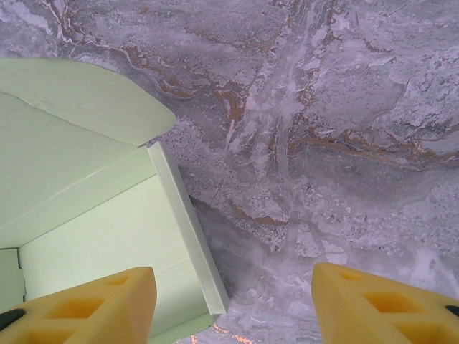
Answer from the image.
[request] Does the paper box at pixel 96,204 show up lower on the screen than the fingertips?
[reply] no
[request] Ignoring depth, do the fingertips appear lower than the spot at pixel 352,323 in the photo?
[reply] no
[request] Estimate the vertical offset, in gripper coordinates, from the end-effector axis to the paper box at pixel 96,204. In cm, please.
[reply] down by 4 centimeters
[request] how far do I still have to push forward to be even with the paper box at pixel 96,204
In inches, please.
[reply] 4 inches
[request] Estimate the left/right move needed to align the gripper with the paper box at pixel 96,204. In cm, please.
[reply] left by 10 centimeters
